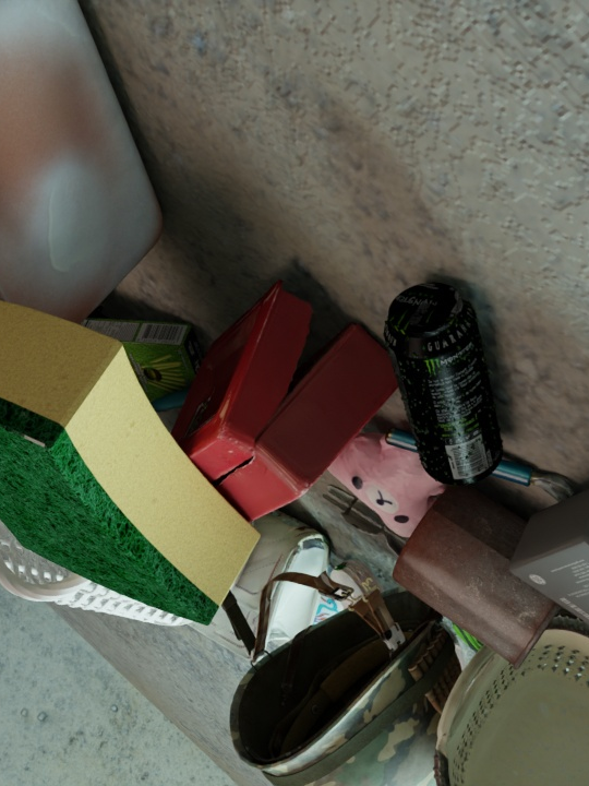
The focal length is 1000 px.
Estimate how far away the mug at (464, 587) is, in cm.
71.0
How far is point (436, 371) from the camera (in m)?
0.57
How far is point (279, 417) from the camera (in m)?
0.65
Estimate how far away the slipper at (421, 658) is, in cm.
96.9
